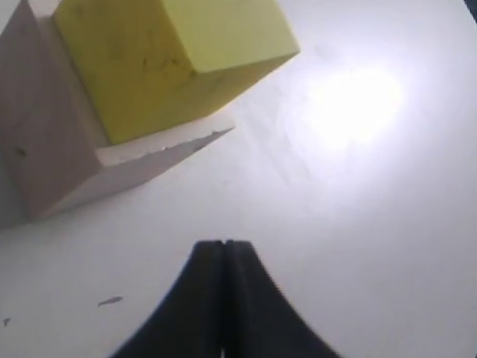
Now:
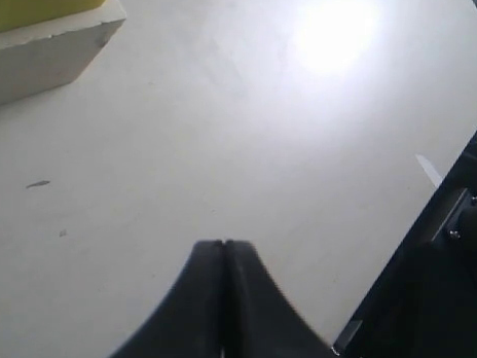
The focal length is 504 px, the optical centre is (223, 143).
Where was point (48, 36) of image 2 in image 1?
[162, 148]
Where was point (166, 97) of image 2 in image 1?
[240, 198]
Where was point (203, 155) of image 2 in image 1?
[275, 267]
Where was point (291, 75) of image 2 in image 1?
[359, 176]
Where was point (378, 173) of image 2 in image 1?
[445, 289]
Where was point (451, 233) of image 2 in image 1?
out of view
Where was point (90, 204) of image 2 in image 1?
hidden
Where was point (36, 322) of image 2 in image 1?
out of view
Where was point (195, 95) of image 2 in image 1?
[269, 196]
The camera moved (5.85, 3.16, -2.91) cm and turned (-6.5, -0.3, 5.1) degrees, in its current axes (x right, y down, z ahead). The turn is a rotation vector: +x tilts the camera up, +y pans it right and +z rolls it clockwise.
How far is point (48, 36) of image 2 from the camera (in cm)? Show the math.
Match in image 1: (162, 148)
Lens distortion: small
Corrected for the turn = (162, 148) rotated by (6.5, 0.3, -5.1) degrees = (163, 96)
Disparity in x = 163 - 48 = 115 px
Pixels from centre = 163 - 223 = -60 px
Depth = (focal length · move right - pixels from centre · move ahead) / disparity = (504 · 5.85 - (-60) · (-2.91)) / 115 = (2948.4 - 174.6) / 115 = 2773.8 / 115 = 24.1 cm
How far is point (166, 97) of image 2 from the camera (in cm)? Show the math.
Match in image 1: (240, 198)
Lens distortion: small
Corrected for the turn = (240, 198) rotated by (6.5, 0.3, -5.1) degrees = (245, 139)
Disparity in x = 245 - 166 = 79 px
Pixels from centre = 245 - 223 = 22 px
Depth = (focal length · move right - pixels from centre · move ahead) / disparity = (504 · 5.85 - 22 · (-2.91)) / 79 = (2948.4 - (-64.02)) / 79 = 3012.42 / 79 = 38.1 cm
